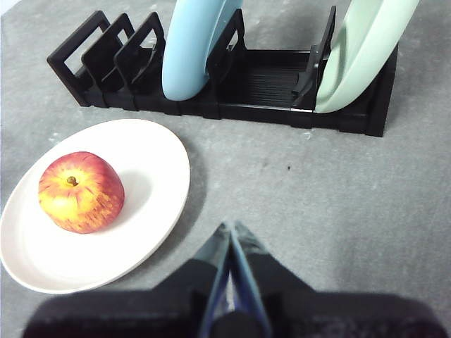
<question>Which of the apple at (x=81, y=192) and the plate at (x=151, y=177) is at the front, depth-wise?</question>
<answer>the apple</answer>
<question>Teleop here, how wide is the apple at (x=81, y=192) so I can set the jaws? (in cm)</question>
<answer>7.5 cm</answer>
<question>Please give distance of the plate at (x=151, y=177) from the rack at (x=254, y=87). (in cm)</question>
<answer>16.7 cm</answer>
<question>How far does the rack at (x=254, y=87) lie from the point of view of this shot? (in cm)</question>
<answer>39.6 cm</answer>
